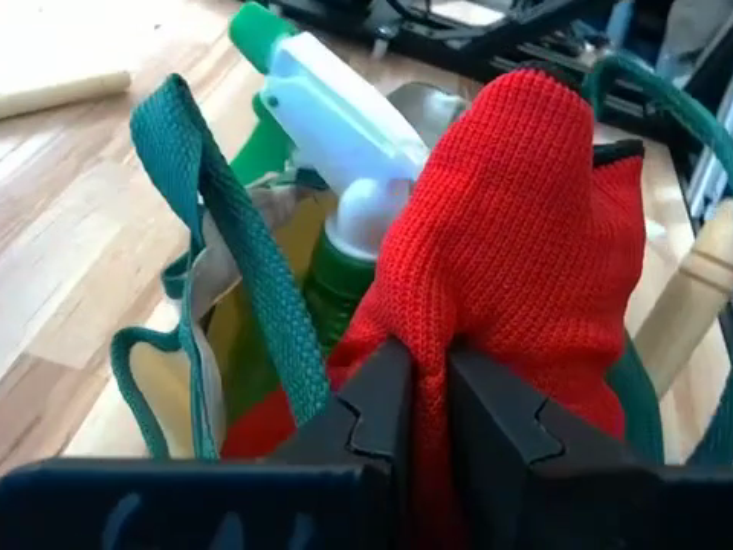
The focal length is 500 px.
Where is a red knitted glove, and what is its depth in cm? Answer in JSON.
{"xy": [519, 229], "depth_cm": 9.9}
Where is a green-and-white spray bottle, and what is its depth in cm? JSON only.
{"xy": [329, 130], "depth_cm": 15.1}
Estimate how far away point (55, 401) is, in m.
0.23
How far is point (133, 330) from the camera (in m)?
0.24
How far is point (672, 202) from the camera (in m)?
0.46
